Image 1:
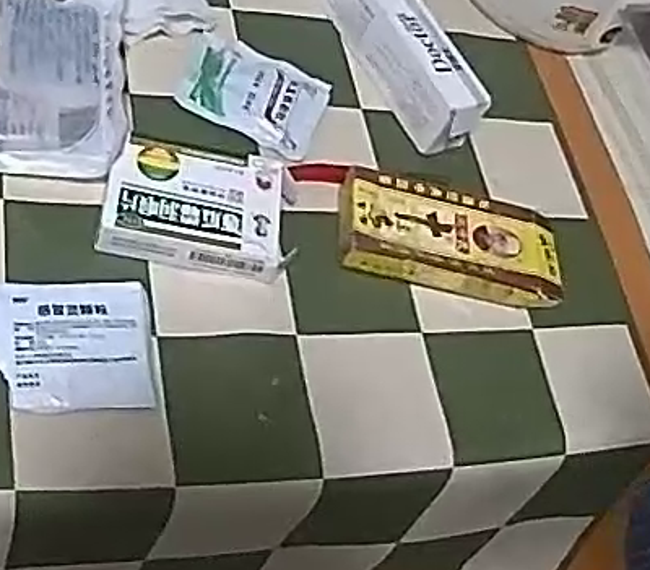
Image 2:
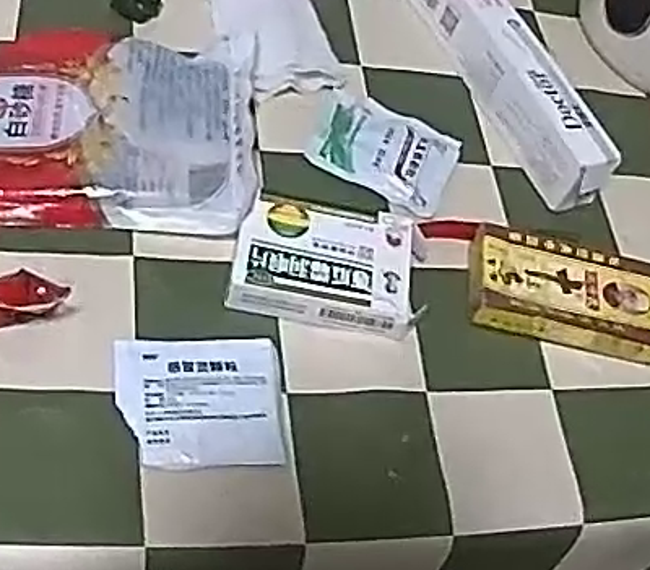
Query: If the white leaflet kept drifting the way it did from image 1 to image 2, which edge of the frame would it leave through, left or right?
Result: Right.
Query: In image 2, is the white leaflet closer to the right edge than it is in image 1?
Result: Yes.
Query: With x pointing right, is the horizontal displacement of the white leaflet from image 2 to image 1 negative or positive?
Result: Negative.
